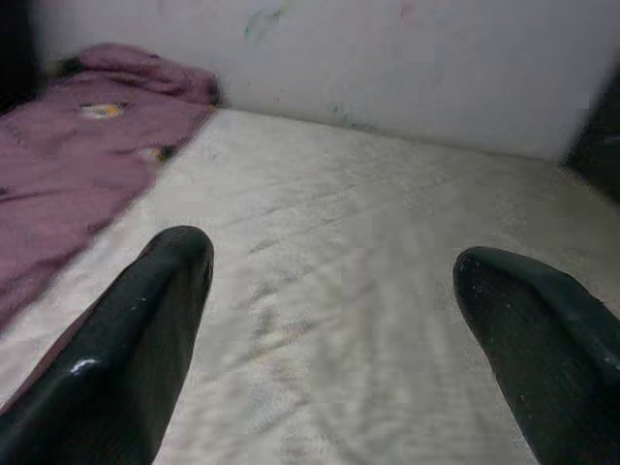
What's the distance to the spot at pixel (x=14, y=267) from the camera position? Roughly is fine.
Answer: approximately 54cm
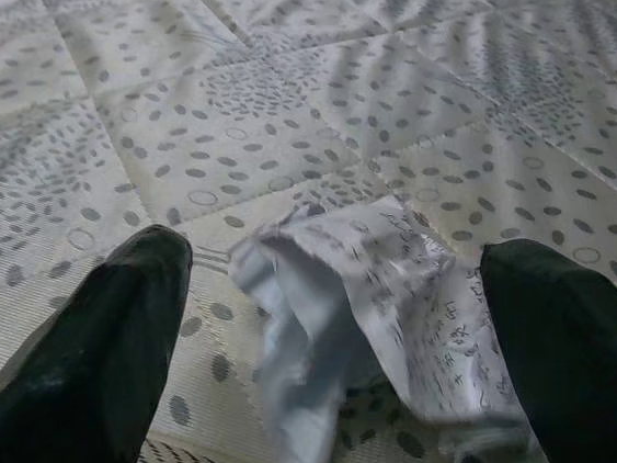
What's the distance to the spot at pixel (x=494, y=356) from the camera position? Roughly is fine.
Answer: approximately 12cm
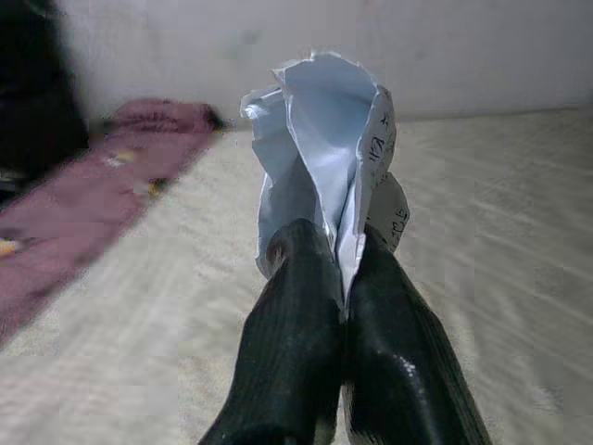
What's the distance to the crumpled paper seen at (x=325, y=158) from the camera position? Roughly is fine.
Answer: approximately 9cm
